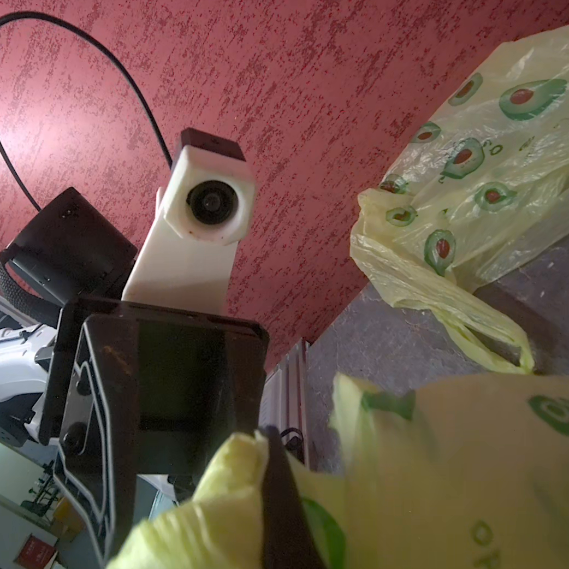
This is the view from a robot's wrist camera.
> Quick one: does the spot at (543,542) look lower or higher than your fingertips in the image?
lower
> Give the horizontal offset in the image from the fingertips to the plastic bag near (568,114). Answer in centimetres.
31 centimetres right
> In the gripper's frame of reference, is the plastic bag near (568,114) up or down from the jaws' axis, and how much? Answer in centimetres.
3 centimetres up
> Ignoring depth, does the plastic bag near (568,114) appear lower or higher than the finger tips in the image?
higher
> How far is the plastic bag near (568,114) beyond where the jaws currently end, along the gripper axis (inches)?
12 inches
